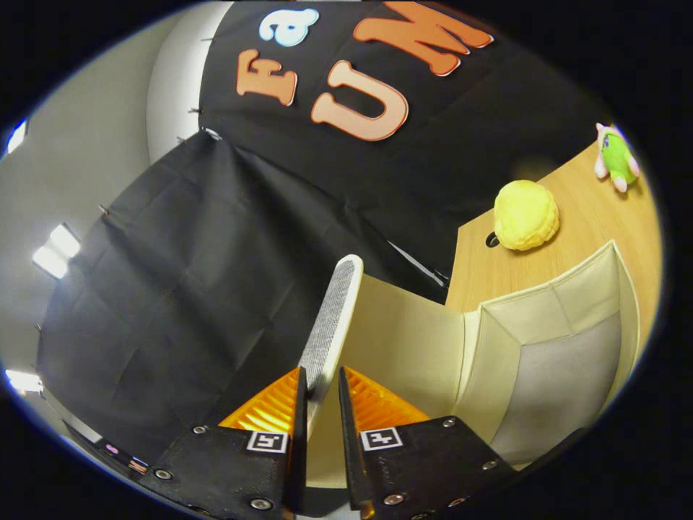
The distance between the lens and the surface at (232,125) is 0.95 m.
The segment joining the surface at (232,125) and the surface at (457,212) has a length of 1.18 m.
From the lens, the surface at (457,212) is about 0.82 m away.
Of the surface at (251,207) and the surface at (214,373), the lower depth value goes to the surface at (214,373).
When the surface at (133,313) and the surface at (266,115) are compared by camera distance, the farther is the surface at (266,115).
